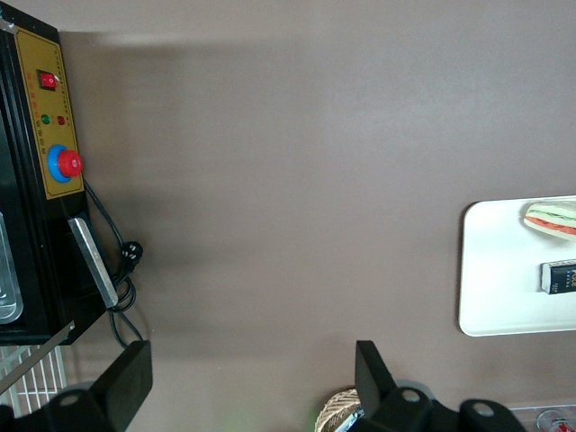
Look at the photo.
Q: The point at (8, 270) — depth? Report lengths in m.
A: 0.452 m
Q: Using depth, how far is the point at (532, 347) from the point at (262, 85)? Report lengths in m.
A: 0.689 m
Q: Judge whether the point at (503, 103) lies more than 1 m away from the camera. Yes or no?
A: no
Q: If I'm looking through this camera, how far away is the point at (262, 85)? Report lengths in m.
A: 0.549 m
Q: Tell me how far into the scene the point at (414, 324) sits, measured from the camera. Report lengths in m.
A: 0.647 m
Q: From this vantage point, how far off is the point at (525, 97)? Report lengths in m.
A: 0.556 m
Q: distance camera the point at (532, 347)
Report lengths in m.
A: 0.661 m
